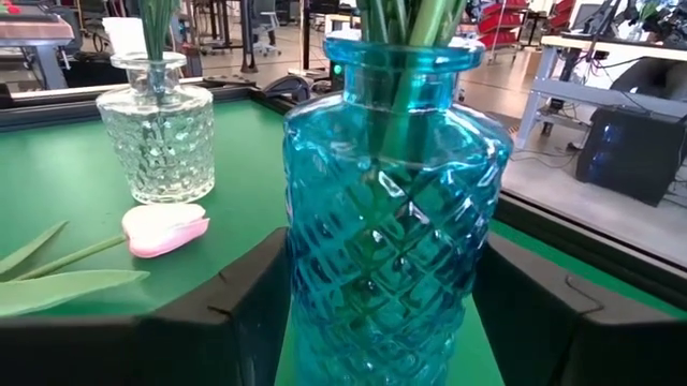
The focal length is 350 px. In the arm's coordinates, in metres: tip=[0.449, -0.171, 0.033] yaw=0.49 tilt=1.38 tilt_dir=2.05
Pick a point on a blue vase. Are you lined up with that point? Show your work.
Blue vase: at (389, 204)
Going straight down, the gripper lands at: (373, 249)
Error right in the picture ~ -0.001 m
Error up in the picture ~ -0.017 m (measured in the arm's xy plane; from this camera angle, the point appears above the landing spot)
Picture right, in the arm's axes = (cos(yaw), sin(yaw)) = (cos(0.49), sin(0.49)) = (0.882, 0.471)
Picture up, in the arm's axes = (-sin(yaw), cos(yaw)) = (-0.471, 0.882)
Move = error right * picture right + error up * picture up = -0.001 * (0.882, 0.471) + (-0.017) * (-0.471, 0.882) = (0.007, -0.015) m
New position = tip + move = (0.449, -0.171) + (0.007, -0.015) = (0.456, -0.186) m
Distance to move = sqrt(0.007**2 + (-0.015)**2) = 0.017 m
Lined up (within 0.02 m)? 0.017 < 0.02, so yes
